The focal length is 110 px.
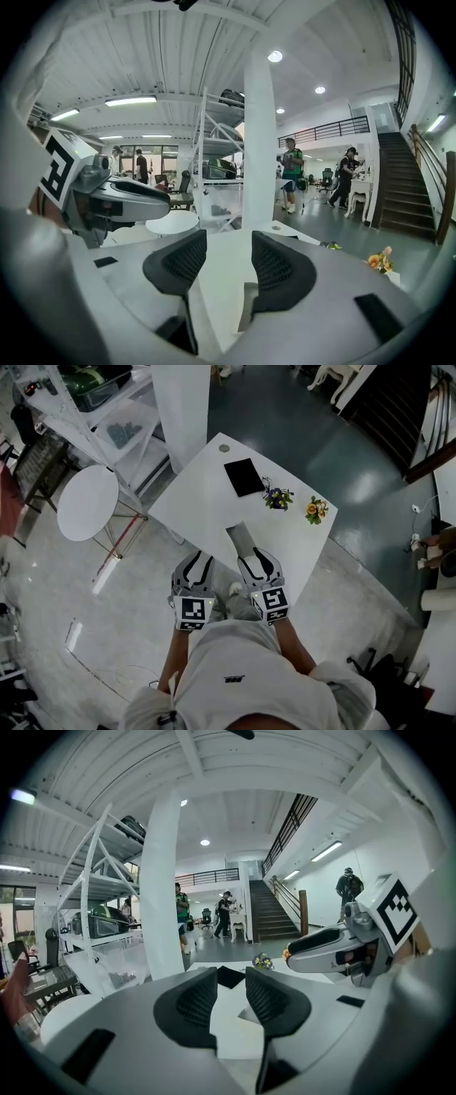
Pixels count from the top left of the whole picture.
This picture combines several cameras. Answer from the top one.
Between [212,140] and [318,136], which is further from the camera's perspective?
[318,136]

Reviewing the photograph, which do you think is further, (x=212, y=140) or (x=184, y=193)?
(x=184, y=193)

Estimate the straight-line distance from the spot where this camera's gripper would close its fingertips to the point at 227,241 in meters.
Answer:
0.484

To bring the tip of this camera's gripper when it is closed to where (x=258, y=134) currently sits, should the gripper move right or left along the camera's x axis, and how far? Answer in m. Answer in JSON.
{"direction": "right", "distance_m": 0.275}

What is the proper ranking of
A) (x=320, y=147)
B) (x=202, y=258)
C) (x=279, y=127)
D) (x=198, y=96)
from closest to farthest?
1. (x=202, y=258)
2. (x=198, y=96)
3. (x=320, y=147)
4. (x=279, y=127)

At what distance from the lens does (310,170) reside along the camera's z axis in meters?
4.932

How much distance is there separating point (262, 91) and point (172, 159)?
5.006 m

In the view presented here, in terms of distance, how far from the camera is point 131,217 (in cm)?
10.6

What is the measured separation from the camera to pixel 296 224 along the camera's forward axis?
1.601 meters

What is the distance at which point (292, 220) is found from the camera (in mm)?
1767

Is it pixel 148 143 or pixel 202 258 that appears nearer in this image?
pixel 202 258

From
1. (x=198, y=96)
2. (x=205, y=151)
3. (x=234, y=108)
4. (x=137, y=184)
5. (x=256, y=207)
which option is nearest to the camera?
(x=137, y=184)

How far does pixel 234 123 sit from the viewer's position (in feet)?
5.024

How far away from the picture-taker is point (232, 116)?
1.316 m

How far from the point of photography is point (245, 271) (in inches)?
12.68

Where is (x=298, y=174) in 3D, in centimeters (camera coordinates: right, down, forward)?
(138.4, -10.3, 190.7)

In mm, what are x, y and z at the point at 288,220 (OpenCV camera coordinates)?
(1118, 763, 1781)

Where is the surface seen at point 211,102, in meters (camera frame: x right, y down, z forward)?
(-0.184, -0.814, 1.002)

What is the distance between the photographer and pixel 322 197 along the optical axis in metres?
3.001

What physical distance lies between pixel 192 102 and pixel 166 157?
138.40 inches

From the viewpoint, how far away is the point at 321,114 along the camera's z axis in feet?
12.409

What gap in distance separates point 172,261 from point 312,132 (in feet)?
21.836

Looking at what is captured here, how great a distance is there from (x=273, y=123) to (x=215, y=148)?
78.8 cm

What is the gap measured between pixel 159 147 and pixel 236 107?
491.3 cm

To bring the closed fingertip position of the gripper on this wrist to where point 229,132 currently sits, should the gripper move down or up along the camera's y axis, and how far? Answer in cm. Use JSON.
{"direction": "up", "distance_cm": 59.6}

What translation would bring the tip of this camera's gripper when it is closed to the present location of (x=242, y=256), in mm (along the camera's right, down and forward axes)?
(67, 275, 297)

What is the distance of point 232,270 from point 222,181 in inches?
32.77
